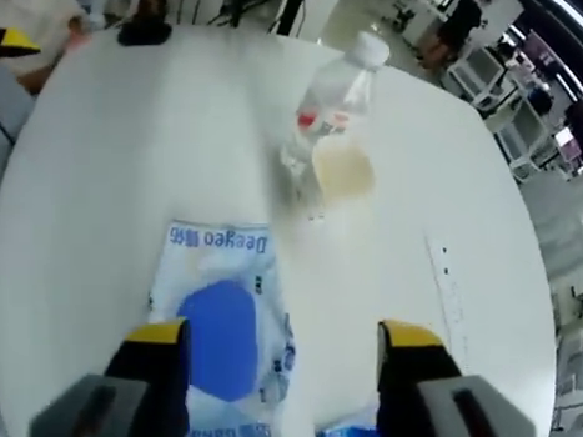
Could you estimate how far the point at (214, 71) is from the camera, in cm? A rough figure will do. Around 34 centimetres.
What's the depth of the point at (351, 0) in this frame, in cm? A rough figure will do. Around 320 centimetres.
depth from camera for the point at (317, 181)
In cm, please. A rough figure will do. Around 22 centimetres.
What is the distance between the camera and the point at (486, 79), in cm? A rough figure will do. Around 169 centimetres.
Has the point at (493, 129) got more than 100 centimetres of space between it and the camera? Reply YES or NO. YES.
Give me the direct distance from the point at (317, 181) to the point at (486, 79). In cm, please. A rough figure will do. Around 267 centimetres.
